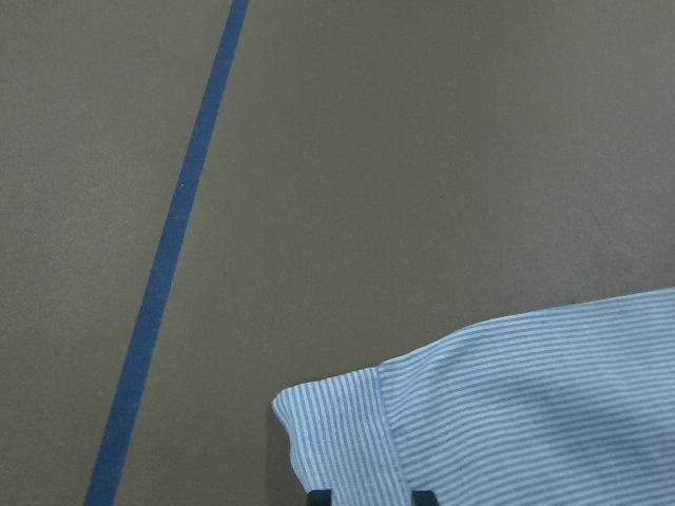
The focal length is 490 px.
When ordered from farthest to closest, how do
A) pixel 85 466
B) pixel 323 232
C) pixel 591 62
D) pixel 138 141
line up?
pixel 591 62 → pixel 138 141 → pixel 323 232 → pixel 85 466

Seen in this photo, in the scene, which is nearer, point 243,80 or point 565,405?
point 565,405

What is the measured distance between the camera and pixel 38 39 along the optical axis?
0.926ft

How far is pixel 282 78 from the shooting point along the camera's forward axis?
27.7 centimetres

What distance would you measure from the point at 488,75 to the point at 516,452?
21.1cm

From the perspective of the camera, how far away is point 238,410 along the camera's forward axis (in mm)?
187

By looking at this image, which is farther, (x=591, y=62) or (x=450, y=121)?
(x=591, y=62)

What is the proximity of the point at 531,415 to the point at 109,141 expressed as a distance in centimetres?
23.2

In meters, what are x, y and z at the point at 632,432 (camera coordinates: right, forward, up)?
(0.111, 0.185, -0.067)

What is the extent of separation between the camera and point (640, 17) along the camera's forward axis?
32.8 cm

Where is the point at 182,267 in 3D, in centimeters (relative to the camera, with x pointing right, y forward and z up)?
(-6.8, 21.6, -0.5)

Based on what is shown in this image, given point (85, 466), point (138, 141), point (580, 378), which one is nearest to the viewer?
point (85, 466)

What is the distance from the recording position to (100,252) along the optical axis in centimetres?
21.7

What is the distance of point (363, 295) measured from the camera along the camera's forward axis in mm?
214

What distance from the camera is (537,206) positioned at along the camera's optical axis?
244 mm

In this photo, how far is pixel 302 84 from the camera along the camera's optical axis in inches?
10.87

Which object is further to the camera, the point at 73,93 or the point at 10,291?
the point at 73,93

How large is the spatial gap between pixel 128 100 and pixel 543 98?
0.761 feet

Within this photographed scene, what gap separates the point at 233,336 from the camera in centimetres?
20.2

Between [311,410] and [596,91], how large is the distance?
0.248m

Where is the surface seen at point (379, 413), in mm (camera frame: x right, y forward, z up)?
(15, 183, -59)

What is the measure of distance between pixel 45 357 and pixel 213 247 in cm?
7.9

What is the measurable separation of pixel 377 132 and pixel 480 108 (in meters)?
0.063
